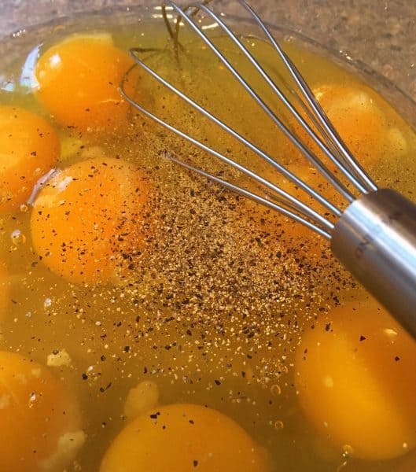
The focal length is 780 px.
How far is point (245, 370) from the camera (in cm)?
24.3
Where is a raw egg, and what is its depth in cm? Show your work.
Location: (90, 219)
Edges: (57, 273), (127, 163)
Apparent size = √((127 − 57)² + (273 − 163)²) = 130 px
Physical size ≈ 4.2 cm
Depth = focal length × physical size ÷ apparent size = 780 × 4.2 ÷ 130 = 25.2 cm
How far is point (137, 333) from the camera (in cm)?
24.6
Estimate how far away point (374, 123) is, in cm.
28.6
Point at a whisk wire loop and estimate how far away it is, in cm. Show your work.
Location: (230, 161)
Edges: (127, 76), (333, 226)
Apparent size = √((333 − 127)² + (226 − 76)²) = 255 px
Physical size ≈ 7.1 cm
Depth = focal length × physical size ÷ apparent size = 780 × 7.1 ÷ 255 = 21.7 cm
